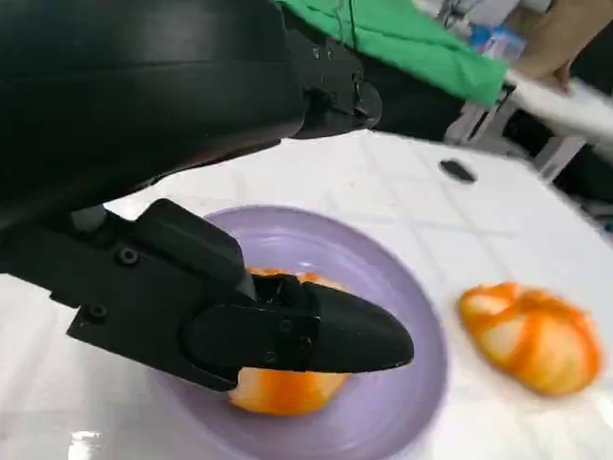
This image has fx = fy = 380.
Which one is more in the foreground, the point at 487,166 or the point at 439,41? -> The nearer one is the point at 487,166.
Which one is more in the foreground, the point at 434,107 or the point at 507,269? -> The nearer one is the point at 507,269.
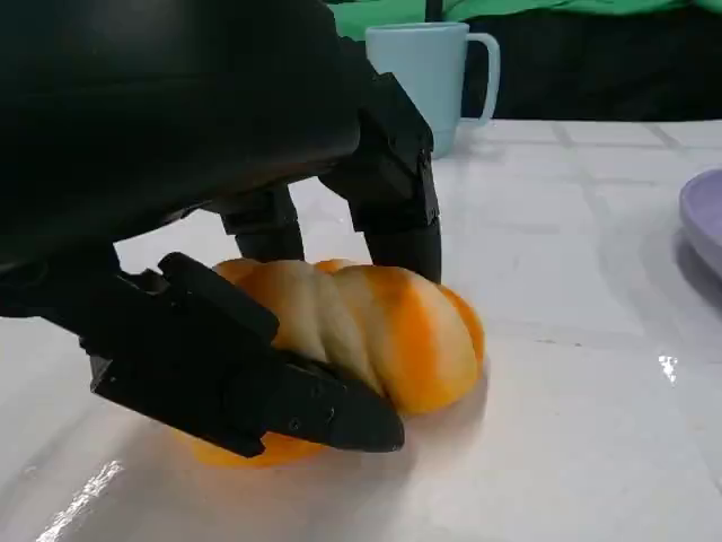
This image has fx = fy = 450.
Which one is more in the foreground, the point at 381,489 or the point at 432,50? -> The nearer one is the point at 381,489.
Which one is more in the foreground, the point at 519,234 or the point at 536,192? -> The nearer one is the point at 519,234.
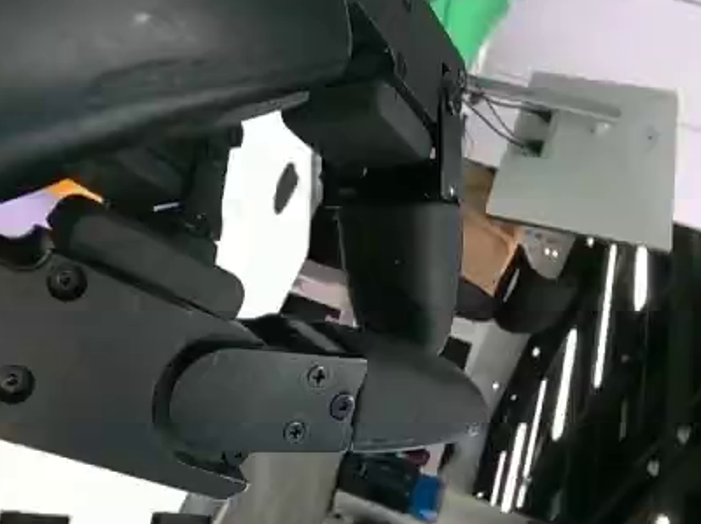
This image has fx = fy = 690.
Which one is more in the foreground, the point at 556,198 or the point at 292,243? -> The nearer one is the point at 292,243.
Which one is more in the foreground, the point at 296,231 or the point at 506,42? -> The nearer one is the point at 296,231.
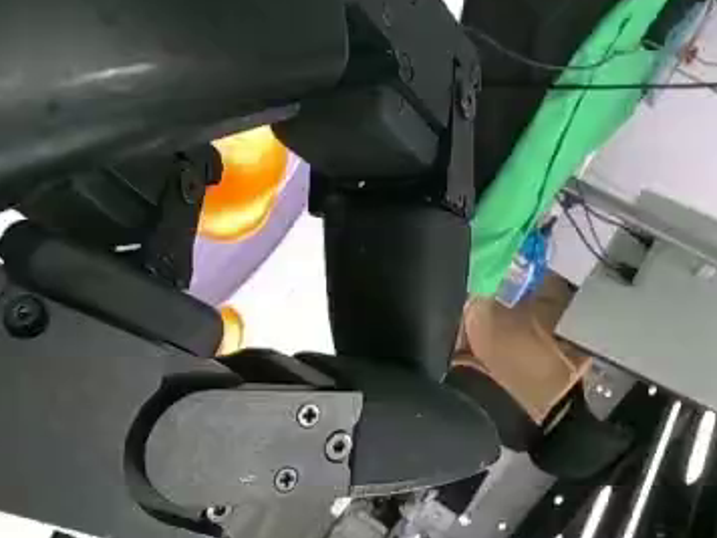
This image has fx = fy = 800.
Which one is more in the foreground, the point at 597,331 or the point at 613,530? -> The nearer one is the point at 597,331.
Which one is more in the foreground, the point at 282,194 or the point at 585,488? -> The nearer one is the point at 282,194.
